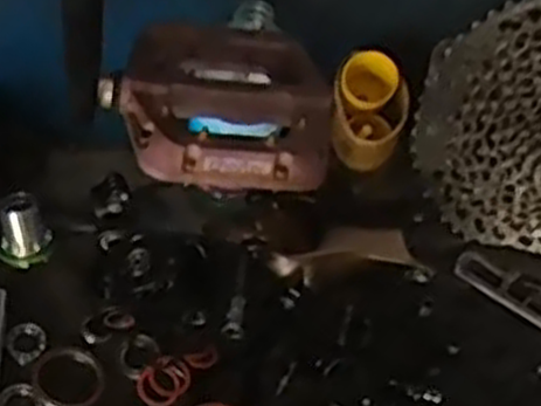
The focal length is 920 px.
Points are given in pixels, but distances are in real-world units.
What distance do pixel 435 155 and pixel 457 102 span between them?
43mm

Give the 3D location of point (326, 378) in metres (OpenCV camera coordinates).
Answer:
(0.038, 0.120, 0.631)

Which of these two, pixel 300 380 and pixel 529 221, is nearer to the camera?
pixel 300 380

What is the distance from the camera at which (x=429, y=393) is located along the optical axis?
24.94 inches

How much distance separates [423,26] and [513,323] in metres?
0.233

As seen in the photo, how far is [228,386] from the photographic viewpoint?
2.096 feet

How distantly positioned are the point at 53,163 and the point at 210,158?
1.218ft

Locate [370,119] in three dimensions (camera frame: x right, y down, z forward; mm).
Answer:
(75, -62, 719)

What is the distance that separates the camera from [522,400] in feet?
2.166

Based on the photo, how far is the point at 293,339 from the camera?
2.133 ft

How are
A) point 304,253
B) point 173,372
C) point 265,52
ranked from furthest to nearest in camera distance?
point 304,253 > point 173,372 > point 265,52

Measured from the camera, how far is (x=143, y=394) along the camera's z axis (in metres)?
0.618

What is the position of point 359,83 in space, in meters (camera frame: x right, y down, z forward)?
(0.068, -0.092, 0.749)

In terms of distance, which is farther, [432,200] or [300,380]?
[432,200]

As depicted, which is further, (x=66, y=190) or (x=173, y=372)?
(x=66, y=190)

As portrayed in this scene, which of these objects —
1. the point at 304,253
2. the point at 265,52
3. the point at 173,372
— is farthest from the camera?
the point at 304,253

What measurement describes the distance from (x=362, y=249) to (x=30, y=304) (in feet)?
0.798

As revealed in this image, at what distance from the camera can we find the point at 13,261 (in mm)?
663

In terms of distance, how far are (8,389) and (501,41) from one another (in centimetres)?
42.8

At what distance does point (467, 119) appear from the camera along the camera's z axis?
0.706 metres

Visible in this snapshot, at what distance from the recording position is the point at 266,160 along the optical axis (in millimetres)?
410

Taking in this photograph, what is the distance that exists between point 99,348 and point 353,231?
0.201m

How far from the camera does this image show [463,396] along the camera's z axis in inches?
25.46
